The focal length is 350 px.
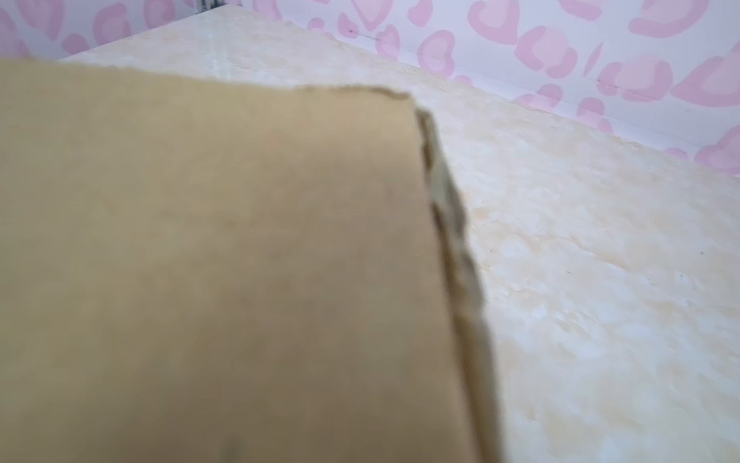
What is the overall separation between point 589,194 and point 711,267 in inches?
4.35

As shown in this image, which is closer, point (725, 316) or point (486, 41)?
point (725, 316)

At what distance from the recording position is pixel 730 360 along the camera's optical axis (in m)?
0.242

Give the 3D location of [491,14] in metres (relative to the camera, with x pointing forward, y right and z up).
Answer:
(0.462, 0.155, 0.260)

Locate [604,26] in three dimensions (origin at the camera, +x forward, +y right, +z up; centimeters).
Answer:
(42.1, 27.3, 22.3)

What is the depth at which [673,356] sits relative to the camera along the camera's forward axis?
0.238m

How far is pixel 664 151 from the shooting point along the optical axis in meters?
0.461

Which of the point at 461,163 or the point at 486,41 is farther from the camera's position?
the point at 486,41

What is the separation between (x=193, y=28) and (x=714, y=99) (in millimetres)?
659

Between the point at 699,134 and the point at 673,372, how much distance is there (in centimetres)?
35.2

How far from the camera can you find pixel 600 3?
41.3cm

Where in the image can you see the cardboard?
(166, 257)

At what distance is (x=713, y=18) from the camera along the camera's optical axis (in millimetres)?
381

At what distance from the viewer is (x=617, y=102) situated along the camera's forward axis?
0.455 meters

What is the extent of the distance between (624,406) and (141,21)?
724 mm

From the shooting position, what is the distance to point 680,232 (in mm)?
332

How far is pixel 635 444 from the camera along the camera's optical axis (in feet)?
0.637

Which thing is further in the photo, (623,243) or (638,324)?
(623,243)
